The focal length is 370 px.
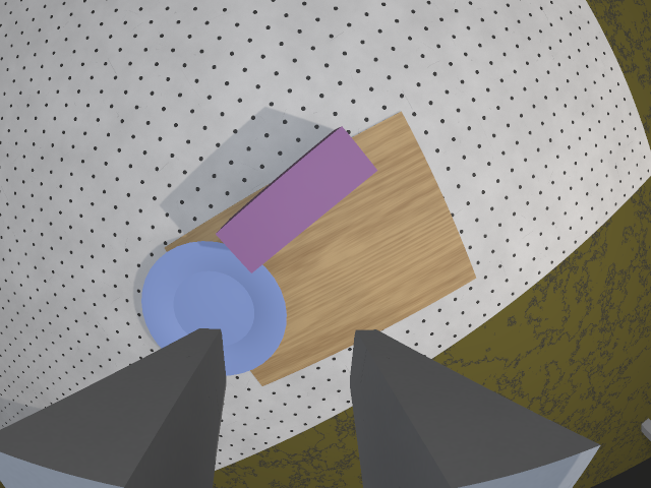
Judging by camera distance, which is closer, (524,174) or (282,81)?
(282,81)

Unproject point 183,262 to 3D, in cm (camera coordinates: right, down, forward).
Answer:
(-16.2, 2.2, 39.7)

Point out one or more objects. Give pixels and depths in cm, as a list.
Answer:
- block (296, 199): 32.4 cm
- plate (215, 301): 42.0 cm

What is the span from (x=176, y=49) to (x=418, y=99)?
0.902 ft

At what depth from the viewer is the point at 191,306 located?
16.53 inches

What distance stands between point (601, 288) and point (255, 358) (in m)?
1.400

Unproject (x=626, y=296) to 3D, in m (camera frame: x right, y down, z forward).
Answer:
(1.291, 0.220, 1.197)

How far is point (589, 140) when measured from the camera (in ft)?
1.310

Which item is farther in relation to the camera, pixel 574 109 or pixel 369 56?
pixel 574 109

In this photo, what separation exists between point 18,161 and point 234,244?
341 millimetres

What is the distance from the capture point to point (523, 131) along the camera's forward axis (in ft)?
1.288

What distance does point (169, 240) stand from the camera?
402 millimetres

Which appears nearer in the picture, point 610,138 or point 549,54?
point 549,54

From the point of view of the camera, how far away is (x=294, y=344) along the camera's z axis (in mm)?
446

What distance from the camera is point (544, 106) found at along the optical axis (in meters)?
0.385

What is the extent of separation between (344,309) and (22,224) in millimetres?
451

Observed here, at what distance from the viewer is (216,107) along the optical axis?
1.202ft

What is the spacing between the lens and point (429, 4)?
0.347 m
